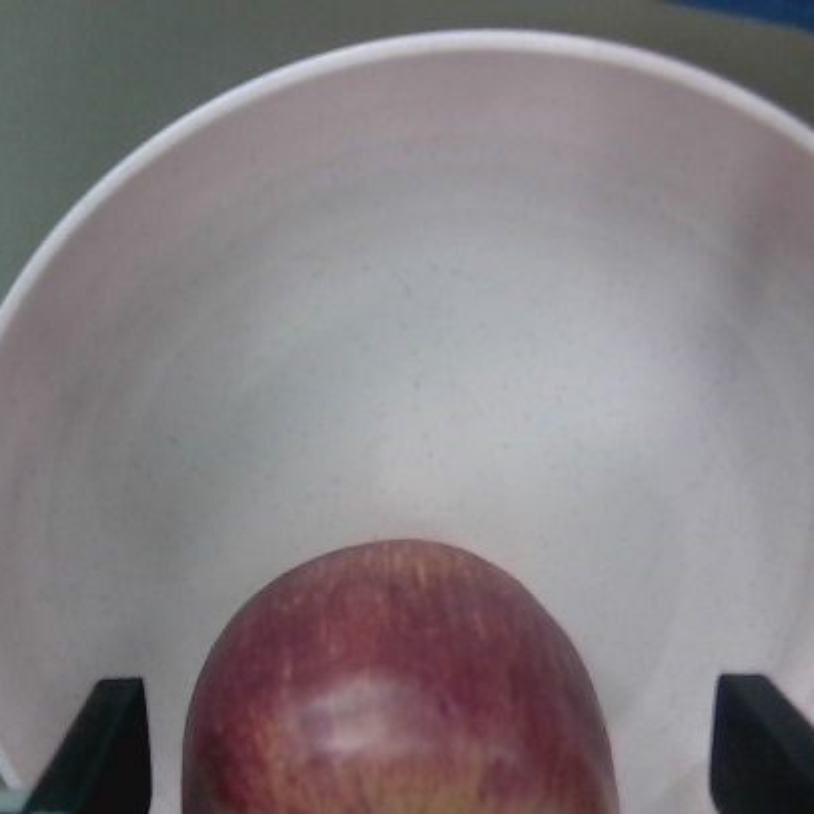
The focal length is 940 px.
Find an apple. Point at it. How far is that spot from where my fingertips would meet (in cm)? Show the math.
Where the fingertips would meet: at (426, 705), depth ≈ 15.9 cm
Apple: at (397, 772), depth ≈ 13.3 cm
Ahead = object depth − fingertip depth = 13.3 − 15.9 = -2.6 cm
Right of the fingertips ≈ -0.6 cm
Down from the fingertips ≈ 0.3 cm
Distance = √(ahead² + right² + down²) = √((-2.6)² + (-0.6)² + 0.3²) = 2.7 cm
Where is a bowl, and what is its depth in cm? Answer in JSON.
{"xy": [536, 301], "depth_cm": 17.8}
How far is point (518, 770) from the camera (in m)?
0.136
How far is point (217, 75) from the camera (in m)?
0.176
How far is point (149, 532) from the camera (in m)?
0.193
